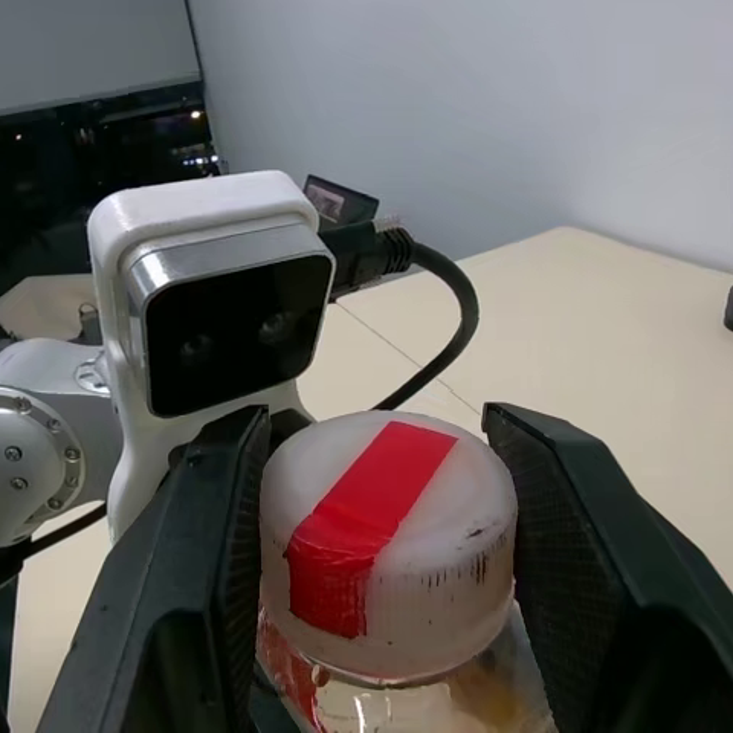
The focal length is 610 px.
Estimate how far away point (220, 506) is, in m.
0.069
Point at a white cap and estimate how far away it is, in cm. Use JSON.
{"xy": [390, 507], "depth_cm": 8.1}
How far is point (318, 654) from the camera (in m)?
0.081
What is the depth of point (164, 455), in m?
0.147
